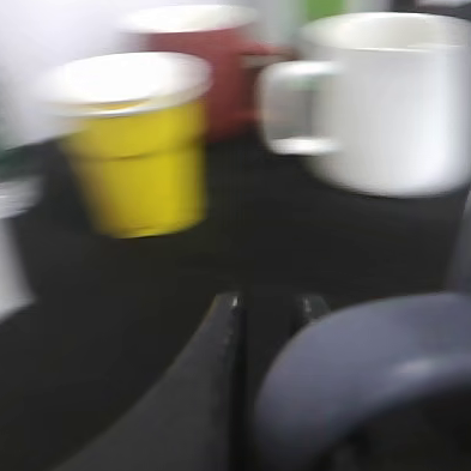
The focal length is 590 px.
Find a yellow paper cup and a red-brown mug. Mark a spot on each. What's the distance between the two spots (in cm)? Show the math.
Yellow paper cup: pixel (132, 104), depth ≈ 28.1 cm
Red-brown mug: pixel (210, 32), depth ≈ 38.4 cm
Gap in the image plane ≈ 6.7 cm
Depth gap = 38.4 - 28.1 = 10.3 cm
Distance = sqrt(gap in the image plane^2 + depth gap^2) = sqrt(6.7^2 + 10.3^2) = 12.3 cm
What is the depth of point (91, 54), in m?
0.447
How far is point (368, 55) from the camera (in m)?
0.320
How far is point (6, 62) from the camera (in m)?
0.410
